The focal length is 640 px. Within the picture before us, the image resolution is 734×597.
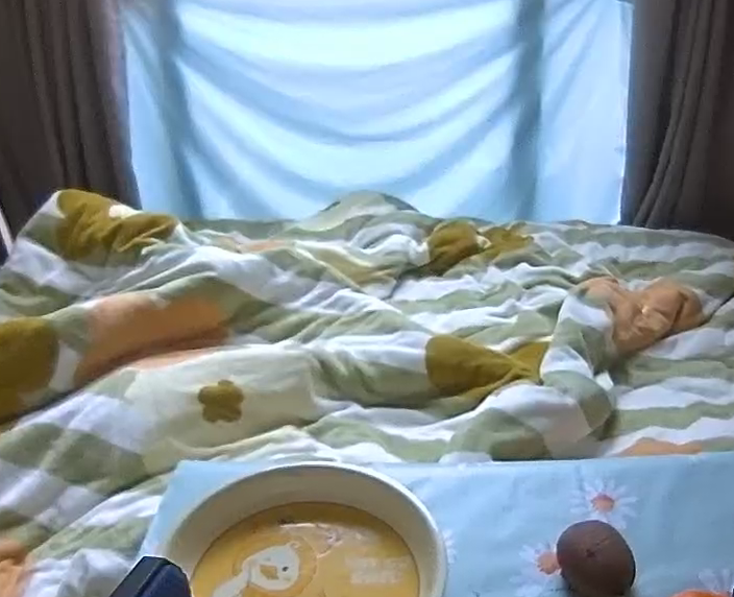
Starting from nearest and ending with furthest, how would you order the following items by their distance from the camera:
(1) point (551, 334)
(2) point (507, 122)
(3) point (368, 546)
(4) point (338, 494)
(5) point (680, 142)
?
(3) point (368, 546) → (4) point (338, 494) → (1) point (551, 334) → (5) point (680, 142) → (2) point (507, 122)

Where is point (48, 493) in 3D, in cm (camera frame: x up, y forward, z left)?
(-24.2, 76.1, 43.7)

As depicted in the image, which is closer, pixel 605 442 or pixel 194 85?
pixel 605 442

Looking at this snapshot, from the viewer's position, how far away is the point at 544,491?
479 mm

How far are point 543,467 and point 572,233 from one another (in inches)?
38.03

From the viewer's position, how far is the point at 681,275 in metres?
1.14

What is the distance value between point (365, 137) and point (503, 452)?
44.61 inches

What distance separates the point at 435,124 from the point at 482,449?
112.0 centimetres

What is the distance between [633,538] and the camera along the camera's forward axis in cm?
42.3

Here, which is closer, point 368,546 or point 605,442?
point 368,546

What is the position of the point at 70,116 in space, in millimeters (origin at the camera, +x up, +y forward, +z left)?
(468, 1451, 751)

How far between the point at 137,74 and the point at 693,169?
1.44 meters

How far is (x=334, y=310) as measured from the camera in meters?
1.08

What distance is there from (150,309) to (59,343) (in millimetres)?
158

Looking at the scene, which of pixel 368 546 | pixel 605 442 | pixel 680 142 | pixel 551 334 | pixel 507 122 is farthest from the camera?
pixel 507 122

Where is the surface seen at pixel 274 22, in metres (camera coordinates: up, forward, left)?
(0.707, 1.536, 0.252)

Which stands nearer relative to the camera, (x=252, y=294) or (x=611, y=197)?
(x=252, y=294)

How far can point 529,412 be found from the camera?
0.73 meters

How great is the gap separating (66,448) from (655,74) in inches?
56.19

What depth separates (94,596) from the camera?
2.001 feet

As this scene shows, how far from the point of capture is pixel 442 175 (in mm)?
1670

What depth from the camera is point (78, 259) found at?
3.736ft

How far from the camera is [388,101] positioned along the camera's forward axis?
5.270 ft
